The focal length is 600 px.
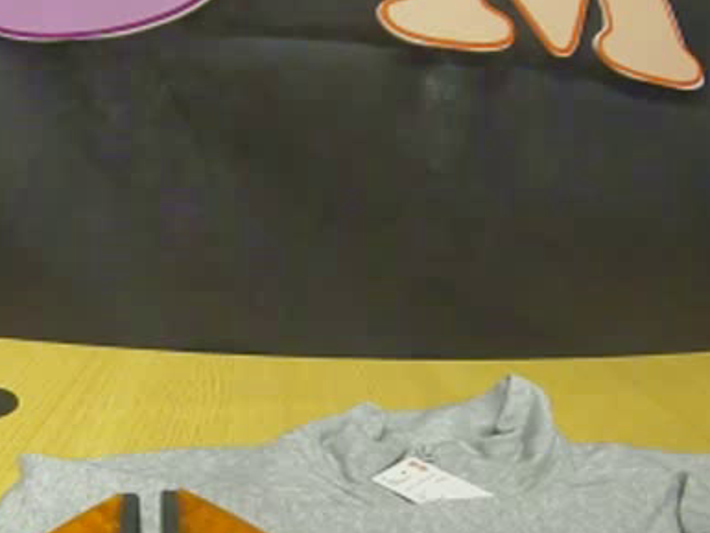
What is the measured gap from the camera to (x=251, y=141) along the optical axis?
1.472ft

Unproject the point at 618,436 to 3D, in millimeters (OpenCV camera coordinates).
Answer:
(212, 139, 406)

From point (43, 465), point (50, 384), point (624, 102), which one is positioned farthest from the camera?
point (624, 102)

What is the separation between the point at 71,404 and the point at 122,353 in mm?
100

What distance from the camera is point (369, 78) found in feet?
1.500

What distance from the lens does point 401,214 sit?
49.5 cm

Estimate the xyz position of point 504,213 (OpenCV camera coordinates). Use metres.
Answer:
(0.136, -0.053, 0.518)

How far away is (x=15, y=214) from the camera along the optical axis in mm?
419

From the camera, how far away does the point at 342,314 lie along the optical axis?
20.10 inches

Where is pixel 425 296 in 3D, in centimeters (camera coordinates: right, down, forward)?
(6.3, 2.9, 52.2)

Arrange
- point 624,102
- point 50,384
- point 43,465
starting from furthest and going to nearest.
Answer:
point 624,102
point 50,384
point 43,465

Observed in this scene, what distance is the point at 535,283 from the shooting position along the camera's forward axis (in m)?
0.549

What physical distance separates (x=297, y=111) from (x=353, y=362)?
24.6 centimetres

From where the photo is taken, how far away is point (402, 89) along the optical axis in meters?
0.465

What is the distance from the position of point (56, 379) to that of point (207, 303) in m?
0.144

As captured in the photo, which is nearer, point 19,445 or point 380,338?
point 19,445

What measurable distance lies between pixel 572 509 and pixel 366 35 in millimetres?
405

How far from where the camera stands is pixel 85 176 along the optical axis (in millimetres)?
426

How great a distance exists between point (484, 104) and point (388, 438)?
1.036 feet

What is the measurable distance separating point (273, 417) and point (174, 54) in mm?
322

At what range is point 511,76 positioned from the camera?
1.589ft

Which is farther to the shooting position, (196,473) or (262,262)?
(262,262)
